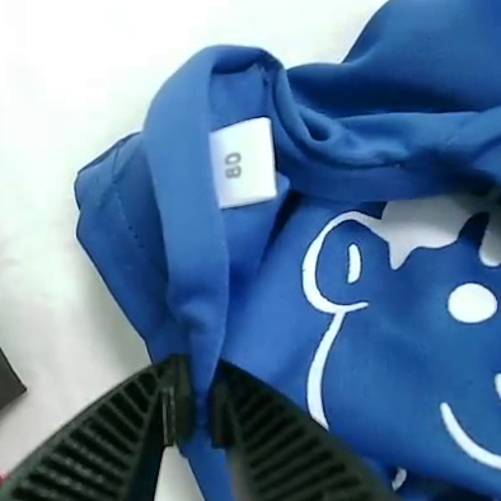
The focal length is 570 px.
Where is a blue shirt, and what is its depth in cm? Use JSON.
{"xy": [394, 279], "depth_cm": 15.4}
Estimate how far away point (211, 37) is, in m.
0.171
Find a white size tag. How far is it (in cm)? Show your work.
Pixel: (244, 162)
Edges: (239, 122), (247, 205)
Span in pixels = sqrt((247 - 239)^2 + (205 - 122)^2) = 83 px
Physical span: about 2.0 cm
Distance = focal length * physical span / span in pixels = 570 * 2.0 / 83 = 13.7 cm
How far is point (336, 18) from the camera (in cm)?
16.2
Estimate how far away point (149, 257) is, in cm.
15.4
